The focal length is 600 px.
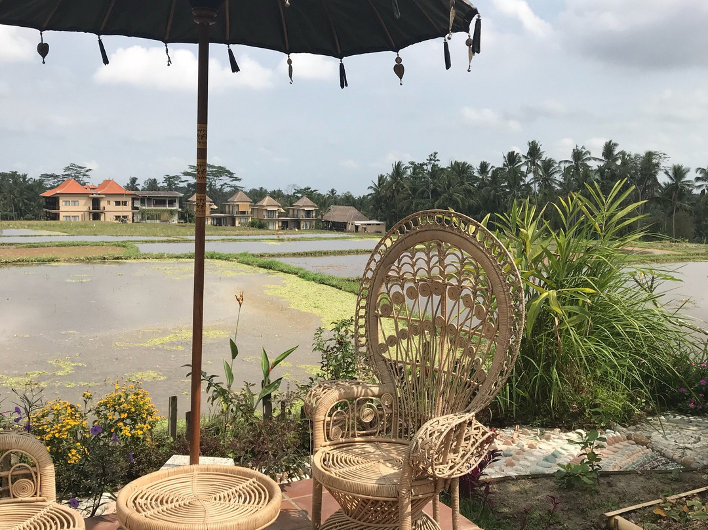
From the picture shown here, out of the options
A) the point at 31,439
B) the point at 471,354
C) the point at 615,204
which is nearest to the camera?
the point at 31,439

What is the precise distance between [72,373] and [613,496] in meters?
5.34

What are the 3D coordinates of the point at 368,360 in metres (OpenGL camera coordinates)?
(0.05, -0.37, -2.31)

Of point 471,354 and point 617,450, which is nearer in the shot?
point 471,354

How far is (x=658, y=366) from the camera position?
3.82 meters

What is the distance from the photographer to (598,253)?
371 centimetres

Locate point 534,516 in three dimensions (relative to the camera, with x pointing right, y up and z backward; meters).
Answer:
(0.72, -1.00, -2.39)

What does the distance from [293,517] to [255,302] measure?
8858mm

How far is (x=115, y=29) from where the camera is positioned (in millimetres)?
2387

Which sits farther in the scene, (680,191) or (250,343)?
(680,191)

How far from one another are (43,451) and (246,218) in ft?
158

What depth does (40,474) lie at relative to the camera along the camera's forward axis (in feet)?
5.31

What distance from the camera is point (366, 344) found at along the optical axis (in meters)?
2.35

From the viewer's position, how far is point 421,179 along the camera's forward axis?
41469 mm

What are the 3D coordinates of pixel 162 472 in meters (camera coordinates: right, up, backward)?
(-0.57, -0.62, -1.79)

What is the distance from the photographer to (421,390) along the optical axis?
223 centimetres

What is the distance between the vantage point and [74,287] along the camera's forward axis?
12391mm

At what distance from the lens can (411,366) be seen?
7.48 feet

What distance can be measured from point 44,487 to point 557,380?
263 cm

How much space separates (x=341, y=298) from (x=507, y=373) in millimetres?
9717

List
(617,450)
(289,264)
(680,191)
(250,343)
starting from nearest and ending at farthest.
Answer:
(617,450), (250,343), (289,264), (680,191)

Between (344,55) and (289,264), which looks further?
(289,264)

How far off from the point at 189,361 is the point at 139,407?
13.7 feet
